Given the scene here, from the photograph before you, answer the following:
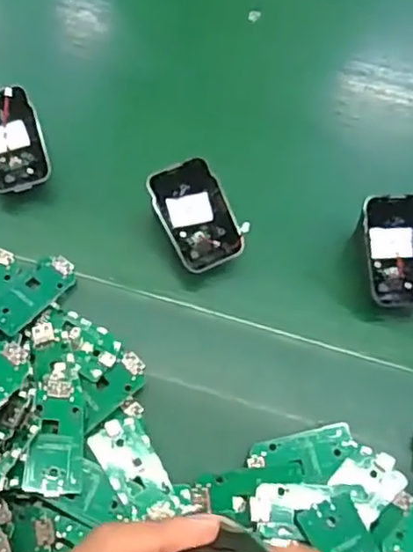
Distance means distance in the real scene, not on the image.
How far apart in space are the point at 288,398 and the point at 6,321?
0.18 meters

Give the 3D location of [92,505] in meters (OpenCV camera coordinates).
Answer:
(-0.062, 0.126, 0.332)

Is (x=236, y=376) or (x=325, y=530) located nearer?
(x=325, y=530)

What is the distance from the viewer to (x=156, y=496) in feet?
1.13

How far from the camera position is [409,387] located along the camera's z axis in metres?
0.40

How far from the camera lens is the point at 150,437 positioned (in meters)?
0.36

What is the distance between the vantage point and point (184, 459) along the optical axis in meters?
0.36

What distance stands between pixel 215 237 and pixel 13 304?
0.14 m

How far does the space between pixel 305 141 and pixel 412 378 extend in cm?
26.7

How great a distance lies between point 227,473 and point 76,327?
0.12 metres

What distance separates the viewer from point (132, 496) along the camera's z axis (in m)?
0.34

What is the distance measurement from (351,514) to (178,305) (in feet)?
0.52

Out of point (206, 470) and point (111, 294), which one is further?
point (111, 294)

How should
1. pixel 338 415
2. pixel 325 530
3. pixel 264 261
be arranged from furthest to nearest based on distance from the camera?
pixel 264 261
pixel 338 415
pixel 325 530

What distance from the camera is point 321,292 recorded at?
42.9 centimetres

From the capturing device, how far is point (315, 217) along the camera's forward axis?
48.5 cm

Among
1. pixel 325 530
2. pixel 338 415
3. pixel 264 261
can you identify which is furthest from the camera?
pixel 264 261

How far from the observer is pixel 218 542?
23.9cm

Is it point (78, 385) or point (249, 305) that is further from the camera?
point (249, 305)

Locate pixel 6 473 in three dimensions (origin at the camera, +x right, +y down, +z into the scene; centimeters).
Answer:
(-10.6, 10.5, 32.0)

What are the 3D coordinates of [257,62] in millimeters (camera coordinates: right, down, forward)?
(45, -197, 615)

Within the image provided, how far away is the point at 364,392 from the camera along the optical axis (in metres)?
0.40
